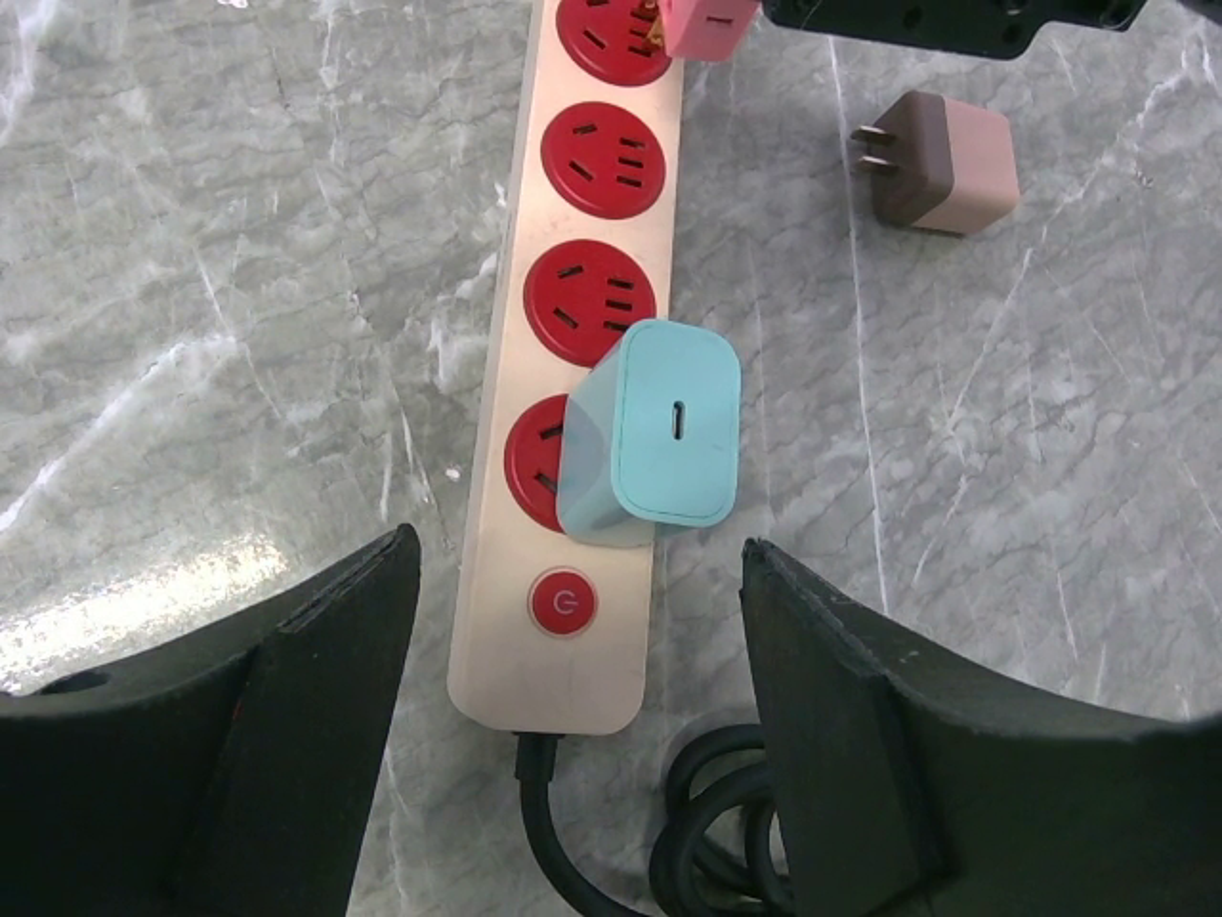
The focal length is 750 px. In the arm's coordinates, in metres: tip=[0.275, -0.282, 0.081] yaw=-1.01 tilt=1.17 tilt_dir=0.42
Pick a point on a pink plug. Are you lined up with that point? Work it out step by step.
Pink plug: at (701, 29)
Spot straight below the gripper: (537, 572)
Gap right in the image ≈ 0.026 m
Gap up in the image ≈ 0.129 m
Image right, in the arm's axes = (cos(yaw), sin(yaw)) = (cos(-1.01), sin(-1.01)) = (0.532, -0.847)
Image up, in the arm's axes = (-sin(yaw), cos(yaw)) = (0.847, 0.532)
Move = gap right · image right + gap up · image up = 0.026 · (0.532, -0.847) + 0.129 · (0.847, 0.532) = (0.123, 0.047) m
Target = tip + move = (0.275, -0.282) + (0.123, 0.047) = (0.398, -0.235) m
Length of the move = √(0.123² + 0.047²) = 0.132 m
Lined up (within 0.02 m)? 0.132 ≥ 0.02, so no
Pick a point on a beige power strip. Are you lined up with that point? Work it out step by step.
Beige power strip: at (524, 677)
Spot straight below the gripper: (537, 572)
Gap right in the image ≈ -0.001 m
Gap up in the image ≈ -0.024 m
Image right, in the arm's axes = (cos(yaw), sin(yaw)) = (cos(-1.01), sin(-1.01)) = (0.532, -0.847)
Image up, in the arm's axes = (-sin(yaw), cos(yaw)) = (0.847, 0.532)
Move = gap right · image right + gap up · image up = -0.001 · (0.532, -0.847) + (-0.024) · (0.847, 0.532) = (-0.021, -0.012) m
Target = tip + move = (0.275, -0.282) + (-0.021, -0.012) = (0.254, -0.294) m
Length of the move = √((-0.021)² + (-0.012)²) = 0.024 m
Lined up (within 0.02 m)? 0.024 ≥ 0.02, so no
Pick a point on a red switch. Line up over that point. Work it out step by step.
Red switch: at (562, 600)
Spot straight below the gripper: (537, 572)
Gap right in the image ≈ 0.007 m
Gap up in the image ≈ -0.006 m
Image right, in the arm's axes = (cos(yaw), sin(yaw)) = (cos(-1.01), sin(-1.01)) = (0.532, -0.847)
Image up, in the arm's axes = (-sin(yaw), cos(yaw)) = (0.847, 0.532)
Move = gap right · image right + gap up · image up = 0.007 · (0.532, -0.847) + (-0.006) · (0.847, 0.532) = (-0.001, -0.009) m
Target = tip + move = (0.275, -0.282) + (-0.001, -0.009) = (0.274, -0.291) m
Length of the move = √((-0.001)² + (-0.009)²) = 0.009 m
Lined up before the move (within 0.02 m)? 0.009 < 0.02, so yes
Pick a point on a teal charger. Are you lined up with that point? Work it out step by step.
Teal charger: at (652, 419)
Spot straight below the gripper: (537, 572)
Gap right in the image ≈ 0.012 m
Gap up in the image ≈ 0.026 m
Image right, in the arm's axes = (cos(yaw), sin(yaw)) = (cos(-1.01), sin(-1.01)) = (0.532, -0.847)
Image up, in the arm's axes = (-sin(yaw), cos(yaw)) = (0.847, 0.532)
Move = gap right · image right + gap up · image up = 0.012 · (0.532, -0.847) + 0.026 · (0.847, 0.532) = (0.028, 0.004) m
Target = tip + move = (0.275, -0.282) + (0.028, 0.004) = (0.303, -0.278) m
Length of the move = √(0.028² + 0.004²) = 0.028 m
Lined up (within 0.02 m)? 0.028 ≥ 0.02, so no
